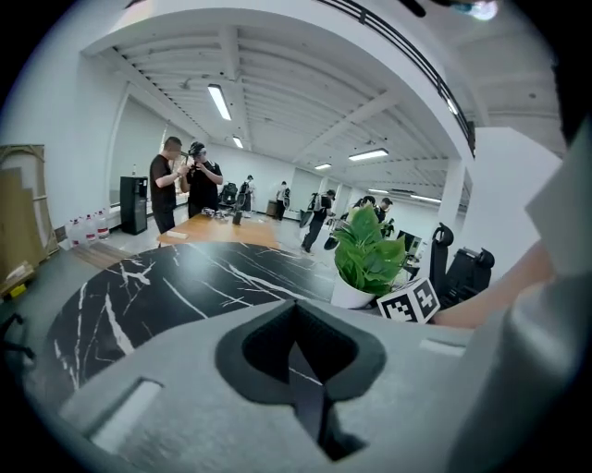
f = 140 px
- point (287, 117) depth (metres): 2.558
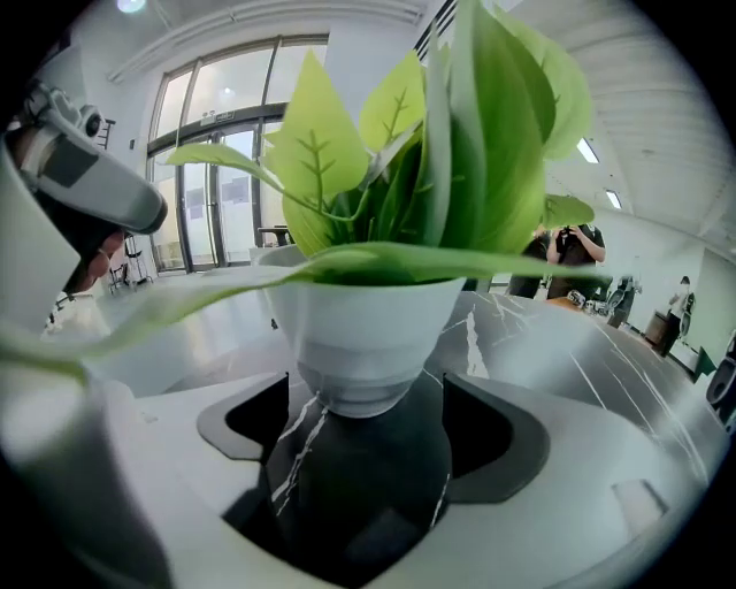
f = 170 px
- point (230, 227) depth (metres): 2.318
